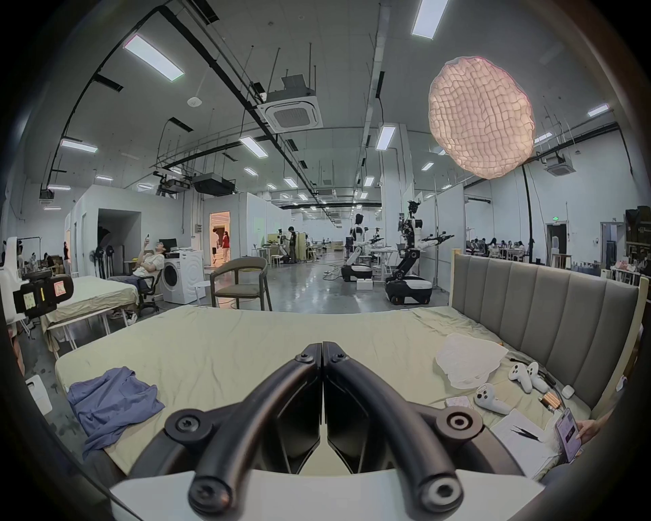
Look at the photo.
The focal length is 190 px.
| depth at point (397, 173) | 19.2 feet. |
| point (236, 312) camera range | 3.8 feet. |
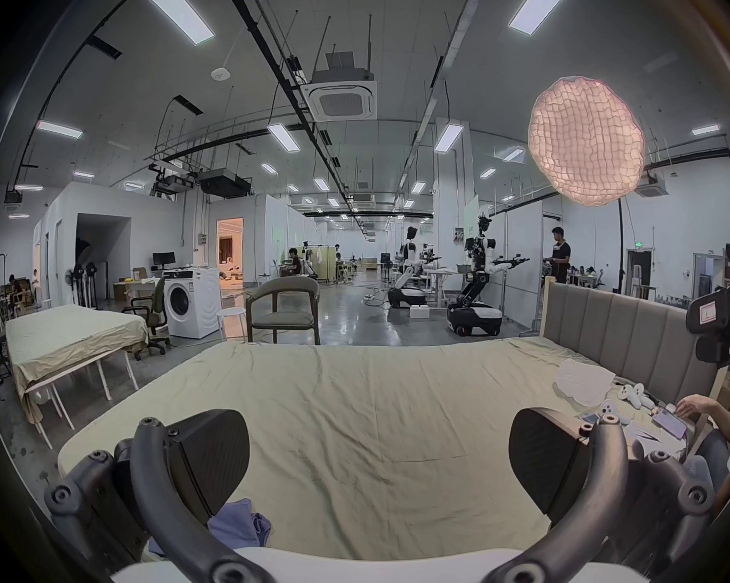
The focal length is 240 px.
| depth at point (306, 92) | 8.1 feet. |
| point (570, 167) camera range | 3.2 feet. |
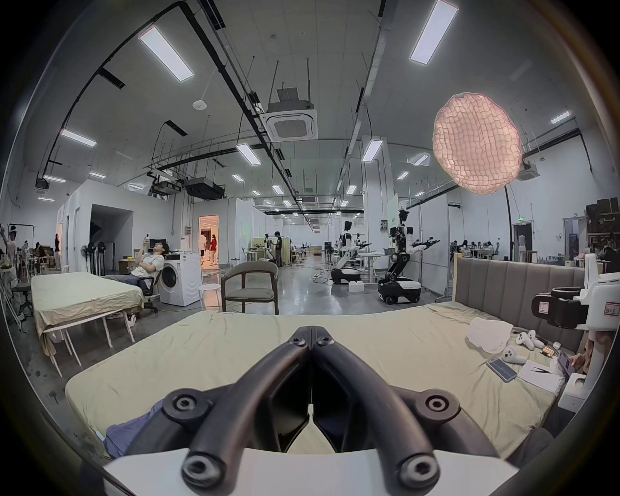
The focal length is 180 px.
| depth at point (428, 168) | 23.0 feet. |
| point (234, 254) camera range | 22.7 feet. |
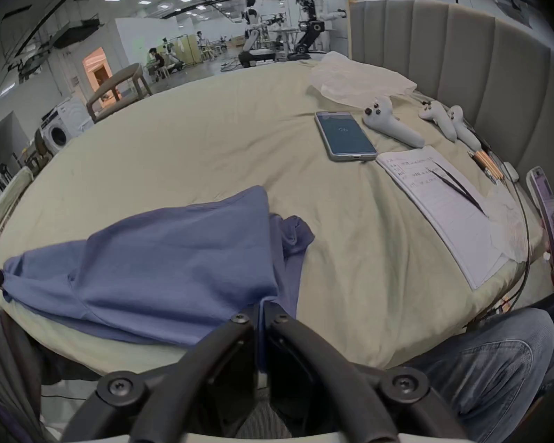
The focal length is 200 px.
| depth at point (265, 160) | 0.9 feet. |
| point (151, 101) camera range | 2.2 feet. |
